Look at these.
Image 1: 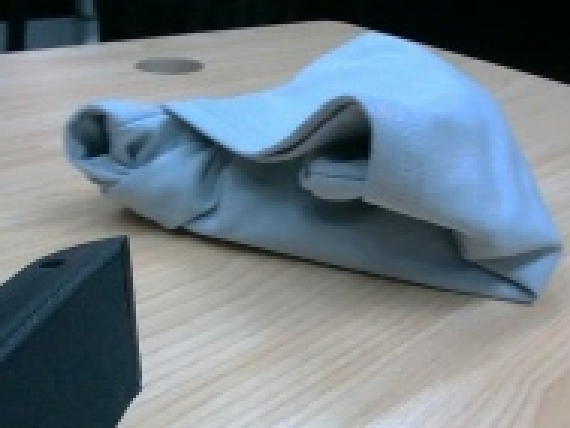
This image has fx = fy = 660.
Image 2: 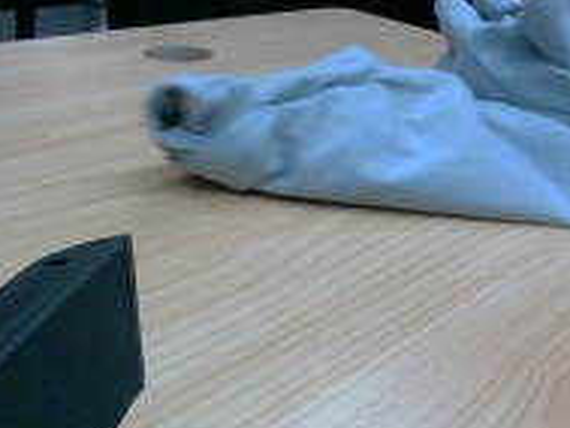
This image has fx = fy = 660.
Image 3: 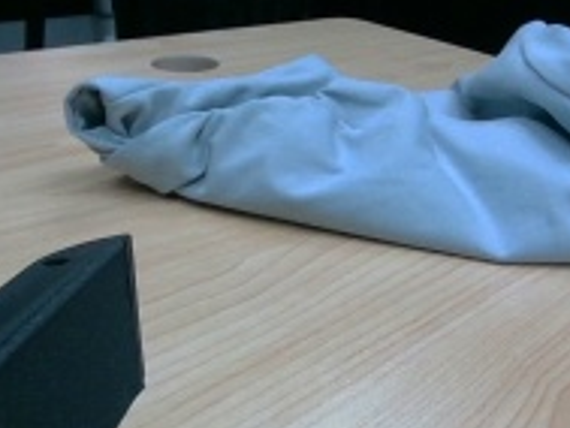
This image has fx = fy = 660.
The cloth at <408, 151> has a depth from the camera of 0.272 m.
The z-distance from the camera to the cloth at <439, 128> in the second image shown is 0.281 m.
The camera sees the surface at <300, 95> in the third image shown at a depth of 0.301 m.
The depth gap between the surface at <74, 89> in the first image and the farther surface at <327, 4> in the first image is 0.745 m.
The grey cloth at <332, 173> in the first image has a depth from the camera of 0.223 m.
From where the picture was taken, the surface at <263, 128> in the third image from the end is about 0.262 m away.
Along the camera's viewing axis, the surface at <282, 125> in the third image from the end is 0.265 m out.
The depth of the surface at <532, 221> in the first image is 0.218 m.
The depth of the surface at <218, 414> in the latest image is 0.179 m.
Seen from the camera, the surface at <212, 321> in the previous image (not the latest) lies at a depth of 0.212 m.
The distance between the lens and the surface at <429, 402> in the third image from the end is 0.184 m.
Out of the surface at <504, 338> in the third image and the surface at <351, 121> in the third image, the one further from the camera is the surface at <351, 121> in the third image.
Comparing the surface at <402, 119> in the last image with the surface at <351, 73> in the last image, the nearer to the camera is the surface at <402, 119> in the last image.
